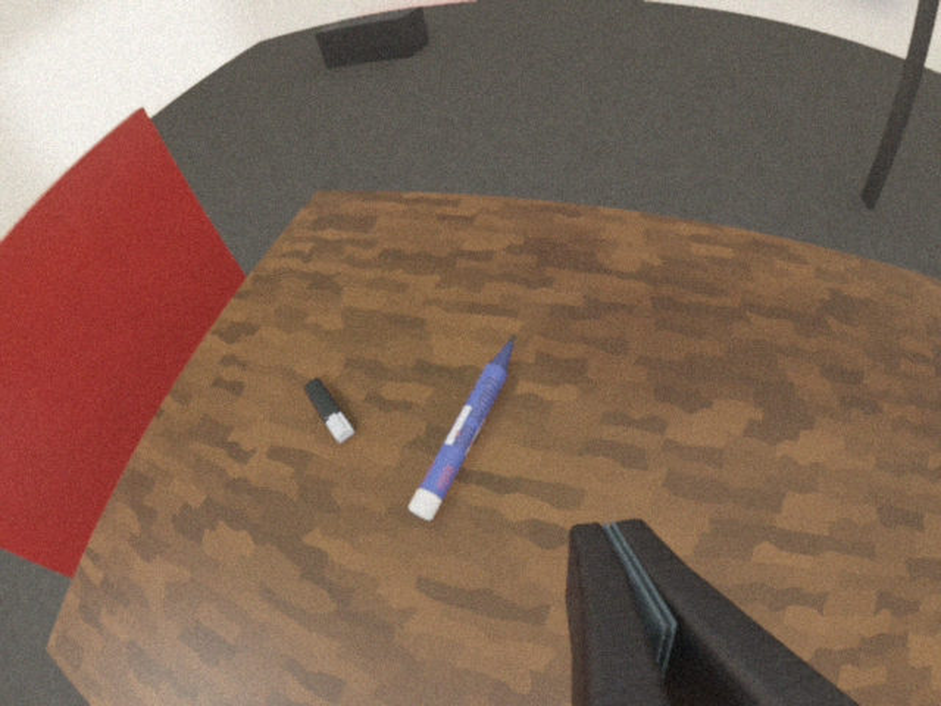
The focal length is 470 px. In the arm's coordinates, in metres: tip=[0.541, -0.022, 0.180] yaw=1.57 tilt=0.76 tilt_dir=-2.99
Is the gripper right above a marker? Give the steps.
Marker: at (460, 436)
Where the gripper would land, going straight down: (572, 615)
Error right in the picture: about -0.054 m
Error up in the picture: about 0.103 m
Picture right, in the arm's axes = (cos(yaw), sin(yaw)) = (cos(1.57), sin(1.57)) = (0.001, 1.000)
Picture up, in the arm's axes = (-sin(yaw), cos(yaw)) = (-1.000, 0.001)
Move = error right * picture right + error up * picture up = -0.054 * (0.001, 1.000) + 0.103 * (-1.000, 0.001) = (-0.103, -0.054) m
New position = tip + move = (0.541, -0.022) + (-0.103, -0.054) = (0.438, -0.076) m
Length of the move = sqrt((-0.103)^2 + (-0.054)^2) = 0.116 m
Lined up (within 0.02 m)? 0.116 >= 0.02, so no
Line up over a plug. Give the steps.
Plug: at (328, 409)
Where the gripper would land, going straight down: (572, 615)
Error right in the picture: about -0.140 m
Error up in the picture: about 0.128 m
Picture right, in the arm's axes = (cos(yaw), sin(yaw)) = (cos(1.57), sin(1.57)) = (0.001, 1.000)
Picture up, in the arm's axes = (-sin(yaw), cos(yaw)) = (-1.000, 0.001)
Move = error right * picture right + error up * picture up = -0.140 * (0.001, 1.000) + 0.128 * (-1.000, 0.001) = (-0.128, -0.140) m
New position = tip + move = (0.541, -0.022) + (-0.128, -0.140) = (0.413, -0.162) m
Length of the move = sqrt((-0.128)^2 + (-0.140)^2) = 0.190 m
Lined up before the move (within 0.02 m)? 0.190 >= 0.02, so no
